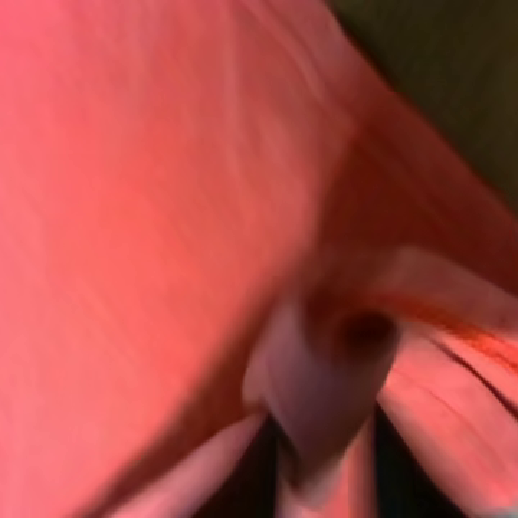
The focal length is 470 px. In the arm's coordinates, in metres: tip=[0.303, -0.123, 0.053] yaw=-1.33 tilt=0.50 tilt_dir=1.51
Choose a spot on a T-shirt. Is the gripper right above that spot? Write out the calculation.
T-shirt: pixel (81, 215)
Going straight down, the gripper lands at: (416, 315)
Error right in the picture ≈ -0.163 m
Error up in the picture ≈ 0.018 m
Picture right, in the arm's axes = (cos(yaw), sin(yaw)) = (cos(-1.33), sin(-1.33)) = (0.238, -0.971)
Picture up, in the arm's axes = (-sin(yaw), cos(yaw)) = (0.971, 0.238)
Move = error right · picture right + error up · picture up = -0.163 · (0.238, -0.971) + 0.018 · (0.971, 0.238) = (-0.021, 0.163) m
Target = tip + move = (0.303, -0.123) + (-0.021, 0.163) = (0.282, 0.040) m
Distance to move = √((-0.021)² + 0.163²) = 0.164 m
Lined up (within 0.02 m)? 0.164 ≥ 0.02, so no
